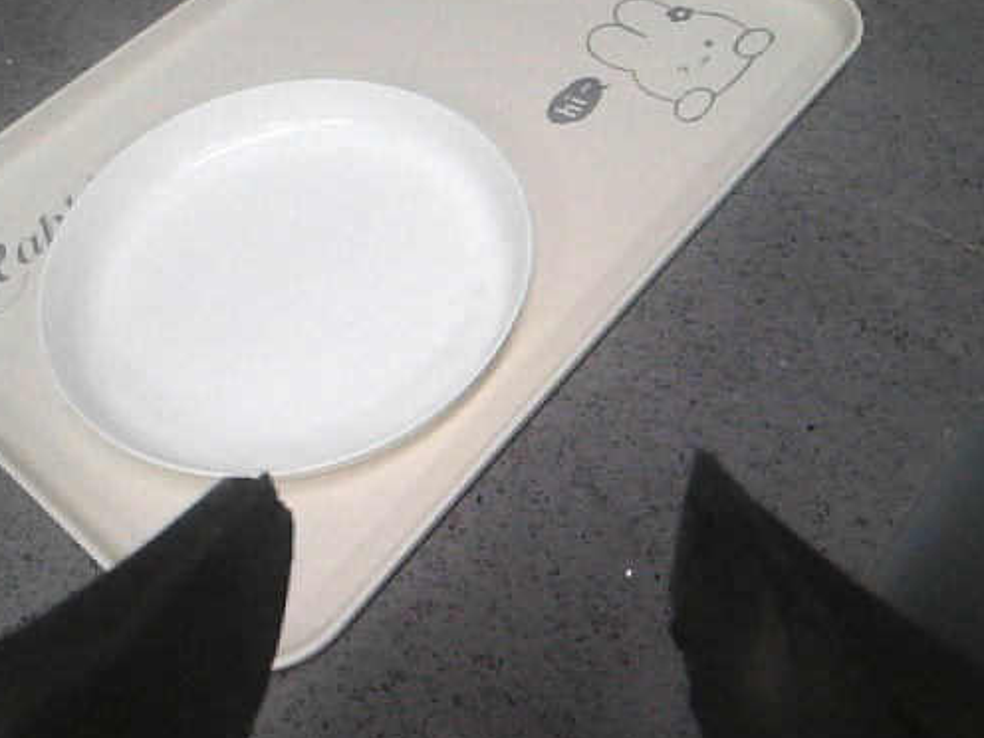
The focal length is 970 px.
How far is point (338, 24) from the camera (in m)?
0.47
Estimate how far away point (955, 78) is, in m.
0.41
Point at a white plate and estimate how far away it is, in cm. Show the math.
Pixel: (288, 274)
Endpoints: (44, 277), (528, 277)
Size in the image = 528 - 44 = 484 px
True size ≈ 18.2 cm
Distance = focal length × true size / size in the image = 970 × 18.2 / 484 = 36.5 cm
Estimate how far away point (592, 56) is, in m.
0.44
